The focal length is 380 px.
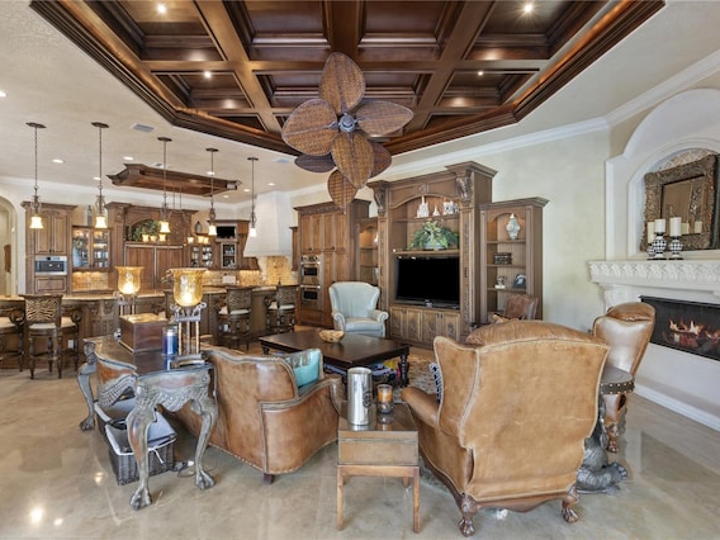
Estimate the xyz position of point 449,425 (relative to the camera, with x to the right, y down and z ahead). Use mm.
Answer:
(435, 765, 1888)

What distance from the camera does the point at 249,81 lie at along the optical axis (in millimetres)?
3813

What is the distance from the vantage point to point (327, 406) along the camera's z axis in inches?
104

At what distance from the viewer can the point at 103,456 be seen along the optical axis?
266cm

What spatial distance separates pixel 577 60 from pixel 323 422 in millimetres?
3735

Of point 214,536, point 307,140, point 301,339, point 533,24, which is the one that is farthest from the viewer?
point 301,339

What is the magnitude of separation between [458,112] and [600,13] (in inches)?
75.1

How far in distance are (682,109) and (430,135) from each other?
8.79 ft

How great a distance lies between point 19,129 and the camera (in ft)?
15.5

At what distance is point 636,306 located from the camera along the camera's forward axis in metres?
3.01

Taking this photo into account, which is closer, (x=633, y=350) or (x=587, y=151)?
(x=633, y=350)

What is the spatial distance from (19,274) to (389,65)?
8.67 m

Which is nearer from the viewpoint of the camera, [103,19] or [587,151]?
[103,19]

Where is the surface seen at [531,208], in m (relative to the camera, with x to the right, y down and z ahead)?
(2.22, -0.80, 5.04)

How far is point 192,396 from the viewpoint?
2.24m

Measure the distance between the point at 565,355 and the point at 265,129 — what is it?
4.76 meters

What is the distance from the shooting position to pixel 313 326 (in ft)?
26.2

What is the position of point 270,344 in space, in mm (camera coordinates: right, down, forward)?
(-997, 822, 4151)

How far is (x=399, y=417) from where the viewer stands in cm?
213

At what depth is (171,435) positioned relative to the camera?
2539mm

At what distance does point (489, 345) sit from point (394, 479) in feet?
4.38

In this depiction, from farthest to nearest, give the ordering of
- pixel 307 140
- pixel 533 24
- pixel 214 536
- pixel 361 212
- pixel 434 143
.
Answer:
pixel 361 212 > pixel 434 143 > pixel 533 24 > pixel 307 140 > pixel 214 536

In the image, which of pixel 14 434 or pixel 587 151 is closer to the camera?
pixel 14 434
